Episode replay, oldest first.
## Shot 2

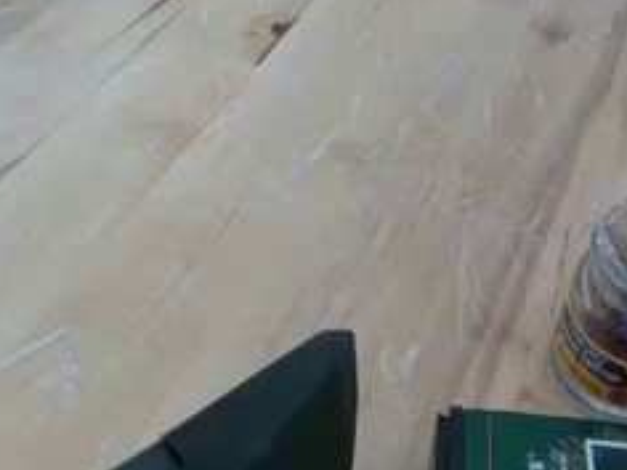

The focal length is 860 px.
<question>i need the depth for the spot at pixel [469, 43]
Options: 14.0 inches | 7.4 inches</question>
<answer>14.0 inches</answer>
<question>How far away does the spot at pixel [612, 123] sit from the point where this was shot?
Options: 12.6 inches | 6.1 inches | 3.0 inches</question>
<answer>12.6 inches</answer>
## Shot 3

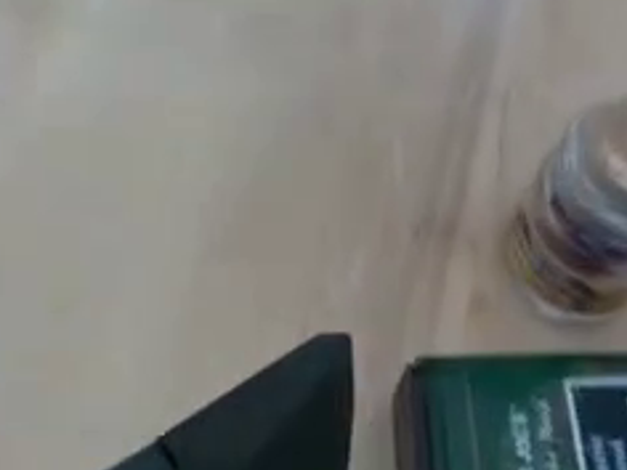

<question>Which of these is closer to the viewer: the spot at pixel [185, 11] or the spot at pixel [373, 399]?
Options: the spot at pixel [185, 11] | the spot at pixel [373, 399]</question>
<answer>the spot at pixel [373, 399]</answer>
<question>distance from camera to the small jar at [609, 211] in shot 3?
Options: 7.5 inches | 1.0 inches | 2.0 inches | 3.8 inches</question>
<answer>7.5 inches</answer>
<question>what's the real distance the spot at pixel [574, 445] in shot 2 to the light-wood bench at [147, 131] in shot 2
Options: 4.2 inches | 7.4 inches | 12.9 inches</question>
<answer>7.4 inches</answer>
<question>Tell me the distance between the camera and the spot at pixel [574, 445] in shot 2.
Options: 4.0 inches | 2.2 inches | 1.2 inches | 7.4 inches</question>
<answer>7.4 inches</answer>
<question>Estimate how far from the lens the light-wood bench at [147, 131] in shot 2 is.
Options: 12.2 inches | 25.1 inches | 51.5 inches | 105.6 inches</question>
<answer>12.2 inches</answer>
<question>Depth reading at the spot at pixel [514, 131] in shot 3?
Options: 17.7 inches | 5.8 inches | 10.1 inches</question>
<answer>10.1 inches</answer>
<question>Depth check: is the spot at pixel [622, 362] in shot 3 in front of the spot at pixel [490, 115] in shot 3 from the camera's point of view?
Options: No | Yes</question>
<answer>Yes</answer>
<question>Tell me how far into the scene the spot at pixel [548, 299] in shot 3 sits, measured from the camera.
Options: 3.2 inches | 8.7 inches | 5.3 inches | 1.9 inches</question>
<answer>8.7 inches</answer>
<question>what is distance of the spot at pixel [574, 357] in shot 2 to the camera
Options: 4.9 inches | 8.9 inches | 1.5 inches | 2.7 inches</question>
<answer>8.9 inches</answer>
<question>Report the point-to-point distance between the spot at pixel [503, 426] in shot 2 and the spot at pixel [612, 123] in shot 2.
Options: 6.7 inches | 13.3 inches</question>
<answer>6.7 inches</answer>
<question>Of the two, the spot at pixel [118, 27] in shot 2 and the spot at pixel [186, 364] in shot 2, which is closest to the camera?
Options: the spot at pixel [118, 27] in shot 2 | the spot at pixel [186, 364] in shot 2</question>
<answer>the spot at pixel [186, 364] in shot 2</answer>
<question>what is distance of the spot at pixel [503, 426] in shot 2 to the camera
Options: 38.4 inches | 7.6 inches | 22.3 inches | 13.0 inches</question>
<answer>7.6 inches</answer>
